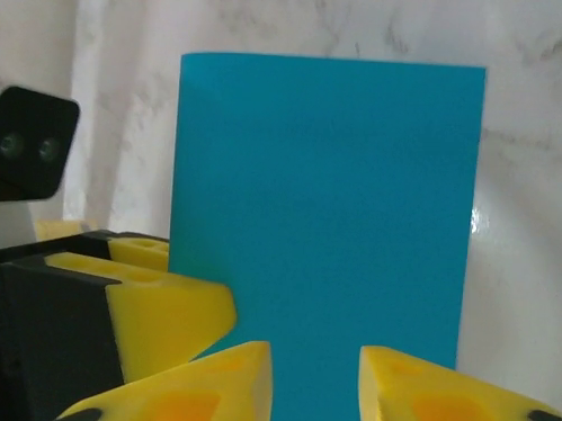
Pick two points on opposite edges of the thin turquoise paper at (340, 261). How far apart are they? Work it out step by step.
Physical size ≈ 9.8 cm
Edge pixels: (170, 252), (464, 269)
Apparent size = √((464 - 170)² + (269 - 252)²) = 294 px
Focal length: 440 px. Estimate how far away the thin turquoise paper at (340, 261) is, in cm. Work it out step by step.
Depth = focal length · physical size / apparent size = 440 · 9.8 / 294 = 14.7 cm
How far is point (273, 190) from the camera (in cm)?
14.4
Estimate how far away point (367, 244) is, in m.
0.140
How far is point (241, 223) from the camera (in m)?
0.147
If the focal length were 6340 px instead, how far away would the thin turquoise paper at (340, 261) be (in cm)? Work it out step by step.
Depth = focal length · physical size / apparent size = 6340 · 9.8 / 294 = 211.3 cm
